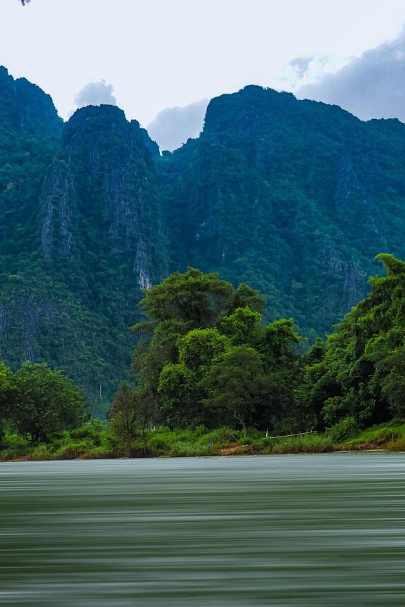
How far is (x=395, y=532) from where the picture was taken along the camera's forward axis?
15.0 ft

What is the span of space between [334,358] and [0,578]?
47384 mm

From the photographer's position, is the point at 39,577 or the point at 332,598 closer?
the point at 332,598

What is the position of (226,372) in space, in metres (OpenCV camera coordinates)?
(1.41, 4.04, 50.00)

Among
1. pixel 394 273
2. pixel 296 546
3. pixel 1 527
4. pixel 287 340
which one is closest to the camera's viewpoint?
pixel 296 546

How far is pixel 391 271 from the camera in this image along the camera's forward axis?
1632 inches

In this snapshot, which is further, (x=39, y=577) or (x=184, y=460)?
(x=184, y=460)

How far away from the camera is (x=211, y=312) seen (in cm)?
6217

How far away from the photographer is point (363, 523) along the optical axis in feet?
16.8

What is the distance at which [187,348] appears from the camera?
54654 millimetres

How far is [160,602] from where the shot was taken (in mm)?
2625

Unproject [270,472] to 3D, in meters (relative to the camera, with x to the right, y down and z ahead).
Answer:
(1.22, 3.03, 15.31)

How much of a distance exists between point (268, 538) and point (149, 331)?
62.9 metres

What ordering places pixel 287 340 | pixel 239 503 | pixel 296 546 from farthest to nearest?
1. pixel 287 340
2. pixel 239 503
3. pixel 296 546

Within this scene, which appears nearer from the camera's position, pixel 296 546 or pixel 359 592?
pixel 359 592

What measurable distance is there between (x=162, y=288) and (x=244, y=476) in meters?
48.4

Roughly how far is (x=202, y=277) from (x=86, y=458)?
17971mm

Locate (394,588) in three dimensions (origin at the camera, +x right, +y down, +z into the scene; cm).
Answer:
(64, 94, 282)

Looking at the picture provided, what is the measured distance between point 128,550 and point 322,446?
36.6m

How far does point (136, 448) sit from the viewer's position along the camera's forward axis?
1880 inches

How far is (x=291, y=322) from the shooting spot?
186 feet

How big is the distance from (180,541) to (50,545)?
647mm

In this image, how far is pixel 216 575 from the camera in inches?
122
